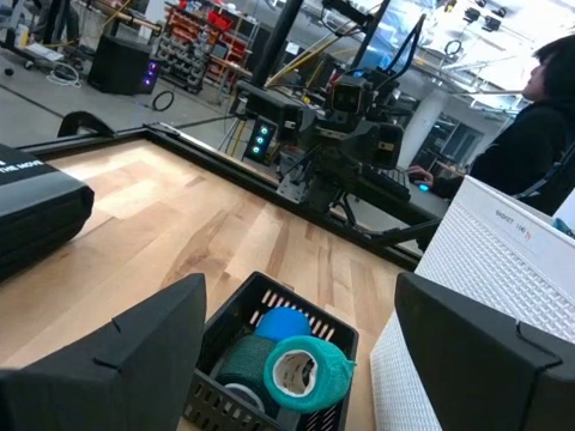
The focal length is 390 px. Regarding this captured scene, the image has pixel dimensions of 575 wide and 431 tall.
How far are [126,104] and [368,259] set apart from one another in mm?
4325

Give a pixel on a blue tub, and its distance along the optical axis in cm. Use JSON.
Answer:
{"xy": [284, 323], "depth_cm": 32.9}

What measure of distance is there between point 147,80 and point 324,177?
4796mm

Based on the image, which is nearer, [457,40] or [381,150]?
[381,150]

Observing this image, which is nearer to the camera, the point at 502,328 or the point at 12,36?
the point at 502,328

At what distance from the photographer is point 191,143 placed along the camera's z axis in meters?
0.812

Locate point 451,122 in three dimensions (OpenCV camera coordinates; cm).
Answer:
(195.0, -110.9, 473.1)

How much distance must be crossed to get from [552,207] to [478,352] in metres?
0.761

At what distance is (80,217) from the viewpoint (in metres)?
0.355

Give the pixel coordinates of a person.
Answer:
(554, 97)

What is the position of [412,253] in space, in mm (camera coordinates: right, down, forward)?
(257, 78, 812)

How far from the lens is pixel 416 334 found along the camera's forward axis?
9.6 cm

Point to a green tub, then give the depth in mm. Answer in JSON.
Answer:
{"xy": [295, 371], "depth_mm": 261}

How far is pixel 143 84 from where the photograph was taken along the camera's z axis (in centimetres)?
481.9

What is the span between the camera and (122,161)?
0.602 meters

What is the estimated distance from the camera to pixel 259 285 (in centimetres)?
36.6

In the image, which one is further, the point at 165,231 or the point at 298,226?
the point at 298,226

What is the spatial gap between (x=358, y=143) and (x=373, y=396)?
0.324 metres

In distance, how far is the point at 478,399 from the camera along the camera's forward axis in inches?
2.90

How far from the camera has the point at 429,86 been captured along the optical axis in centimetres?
482.1
